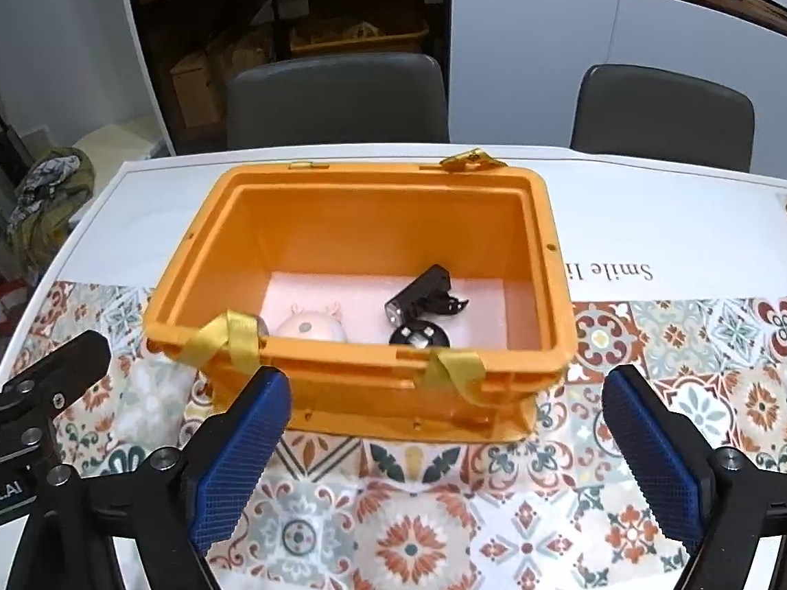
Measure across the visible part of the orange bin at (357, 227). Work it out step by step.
True size ≈ 23.4 cm
Edge pixels: (357, 163), (362, 435)
Size in the image = √((362 - 357)² + (435 - 163)²) = 272 px
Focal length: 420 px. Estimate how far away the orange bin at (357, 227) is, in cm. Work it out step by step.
Depth = focal length × true size / size in the image = 420 × 23.4 / 272 = 36.1 cm
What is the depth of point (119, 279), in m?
0.449
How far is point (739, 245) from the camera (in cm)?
51.6
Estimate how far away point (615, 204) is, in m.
0.565
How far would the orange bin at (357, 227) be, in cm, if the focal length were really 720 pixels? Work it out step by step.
Depth = focal length × true size / size in the image = 720 × 23.4 / 272 = 61.9 cm
